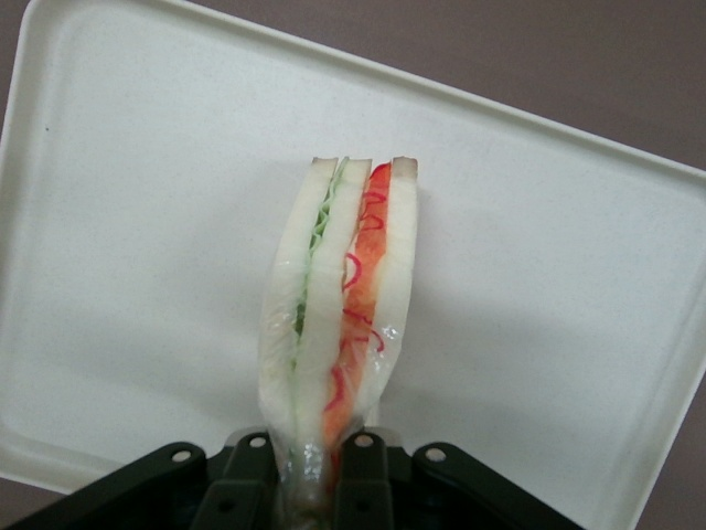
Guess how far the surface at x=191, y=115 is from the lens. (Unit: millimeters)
The surface at x=191, y=115 sits about 219 millimeters away.
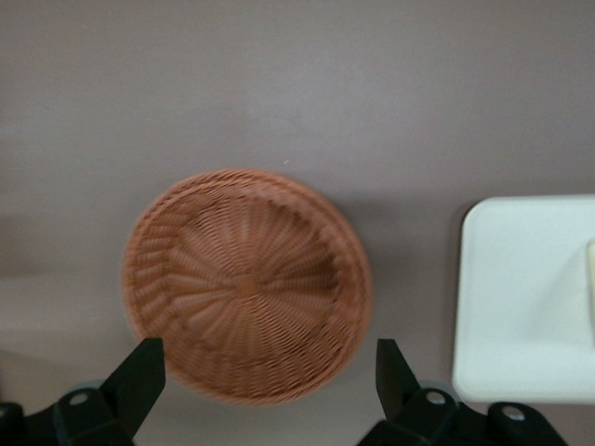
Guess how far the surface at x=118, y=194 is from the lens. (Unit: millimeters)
The surface at x=118, y=194 sits about 459 millimeters away.
